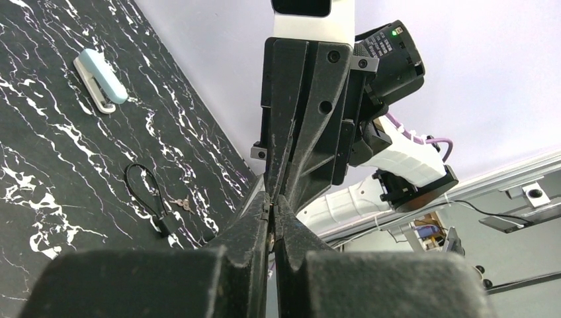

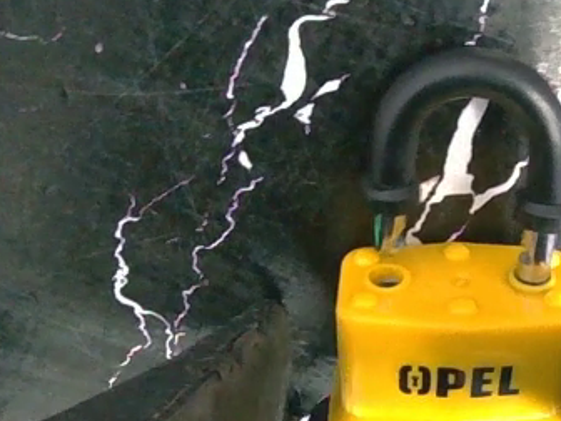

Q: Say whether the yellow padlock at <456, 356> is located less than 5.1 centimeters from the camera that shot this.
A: no
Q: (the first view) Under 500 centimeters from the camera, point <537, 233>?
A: yes
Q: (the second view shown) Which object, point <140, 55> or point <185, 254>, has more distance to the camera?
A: point <185, 254>
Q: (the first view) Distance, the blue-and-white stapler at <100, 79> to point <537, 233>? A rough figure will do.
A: 311 centimeters
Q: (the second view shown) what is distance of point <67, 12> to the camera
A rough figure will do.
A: 11 centimeters
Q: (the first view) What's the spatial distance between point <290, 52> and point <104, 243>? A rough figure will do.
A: 38 centimeters
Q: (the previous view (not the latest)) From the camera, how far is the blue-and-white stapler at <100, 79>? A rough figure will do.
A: 47 centimeters
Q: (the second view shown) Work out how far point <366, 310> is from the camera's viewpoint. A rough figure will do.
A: 12 centimeters
